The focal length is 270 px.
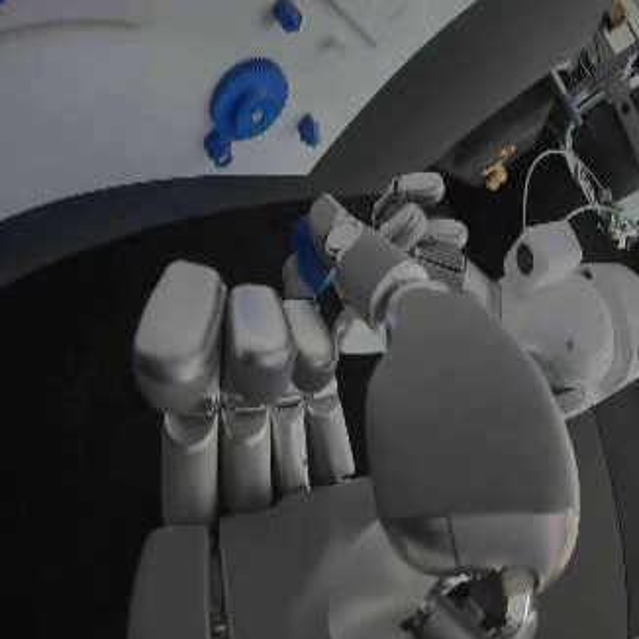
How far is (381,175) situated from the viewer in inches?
19.74

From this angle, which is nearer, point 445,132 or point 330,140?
point 330,140

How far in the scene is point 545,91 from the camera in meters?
0.735

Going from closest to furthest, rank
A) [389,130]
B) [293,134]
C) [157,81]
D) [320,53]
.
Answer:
[157,81]
[320,53]
[293,134]
[389,130]

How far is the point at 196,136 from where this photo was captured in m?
0.182

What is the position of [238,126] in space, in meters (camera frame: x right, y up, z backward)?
(-0.062, 0.112, -0.172)

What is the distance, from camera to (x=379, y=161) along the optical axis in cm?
43.6

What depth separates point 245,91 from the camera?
0.157 meters

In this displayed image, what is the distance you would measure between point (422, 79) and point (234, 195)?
256 millimetres

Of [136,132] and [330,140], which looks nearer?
[136,132]

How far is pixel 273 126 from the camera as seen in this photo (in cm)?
22.3

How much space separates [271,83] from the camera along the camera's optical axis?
0.524 feet

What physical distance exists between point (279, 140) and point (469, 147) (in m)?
1.272

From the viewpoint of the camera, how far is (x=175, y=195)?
0.227 meters

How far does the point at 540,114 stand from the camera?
2.777ft

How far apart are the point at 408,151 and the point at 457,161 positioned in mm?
925

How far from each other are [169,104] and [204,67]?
31mm

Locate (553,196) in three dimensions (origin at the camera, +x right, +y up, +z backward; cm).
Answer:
(207.9, 92.6, -169.1)

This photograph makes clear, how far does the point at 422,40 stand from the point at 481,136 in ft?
3.945

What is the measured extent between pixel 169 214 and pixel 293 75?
0.161 metres

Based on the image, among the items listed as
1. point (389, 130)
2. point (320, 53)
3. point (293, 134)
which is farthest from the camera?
point (389, 130)

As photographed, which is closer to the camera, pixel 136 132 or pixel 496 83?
pixel 136 132

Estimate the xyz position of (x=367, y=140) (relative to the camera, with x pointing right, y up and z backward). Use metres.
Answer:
(0.065, 0.208, -0.346)
